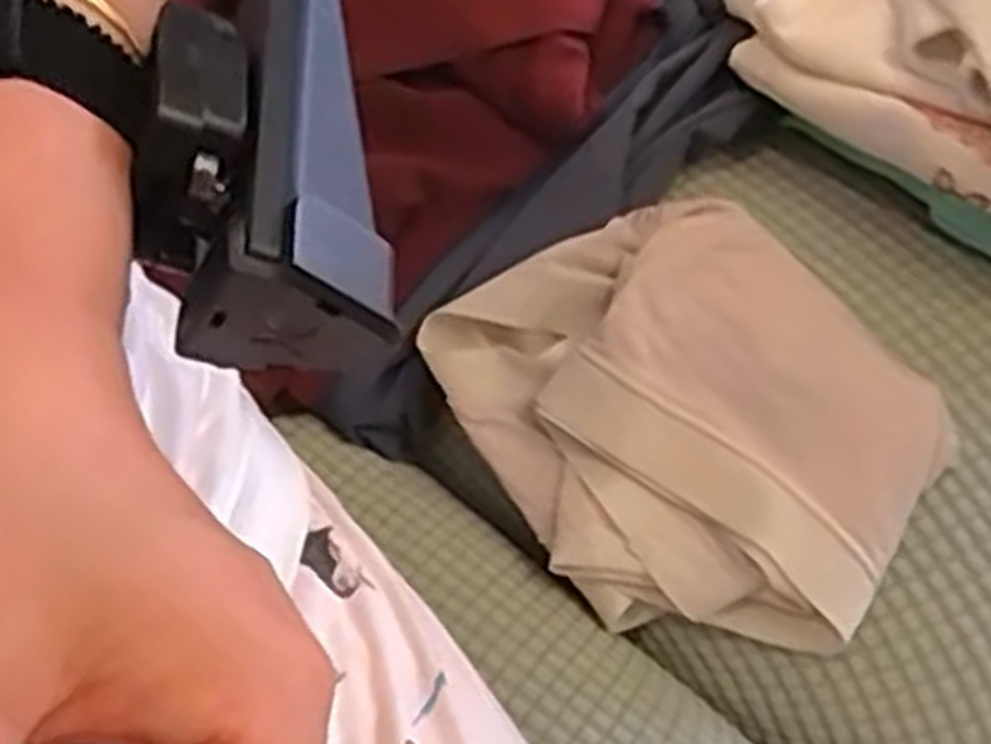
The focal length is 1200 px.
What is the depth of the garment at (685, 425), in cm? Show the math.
Edge pixels: (473, 289), (849, 641)
True size: about 17.8 cm
Size in pixels = sqrt((849 - 473)^2 + (641 - 289)^2) = 515 px
Depth = focal length * true size / size in pixels = 1200 * 17.8 / 515 = 41.5 cm
